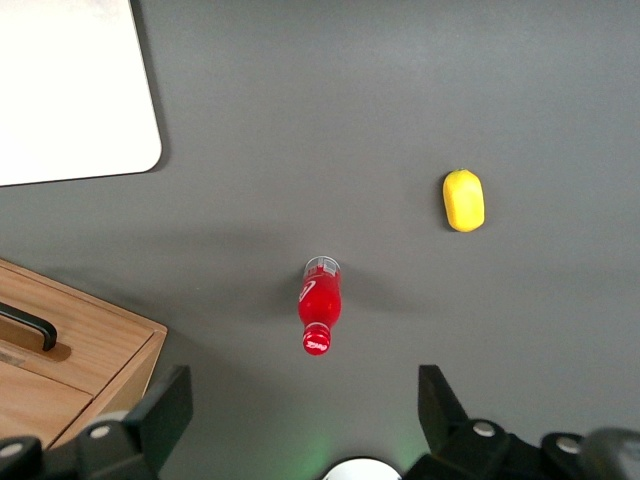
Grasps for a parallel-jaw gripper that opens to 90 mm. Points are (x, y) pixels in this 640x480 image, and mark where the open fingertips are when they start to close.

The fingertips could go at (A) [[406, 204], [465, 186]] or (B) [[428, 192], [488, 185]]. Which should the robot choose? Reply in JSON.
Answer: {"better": "B", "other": "finger_hits_object"}

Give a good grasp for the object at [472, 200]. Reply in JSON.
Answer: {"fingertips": [[433, 189], [486, 208]]}

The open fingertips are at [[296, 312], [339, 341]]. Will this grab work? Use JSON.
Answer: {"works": true}

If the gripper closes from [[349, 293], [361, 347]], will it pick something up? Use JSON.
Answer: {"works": false, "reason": "misses"}

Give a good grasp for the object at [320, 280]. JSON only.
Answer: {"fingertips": [[295, 320], [340, 324]]}

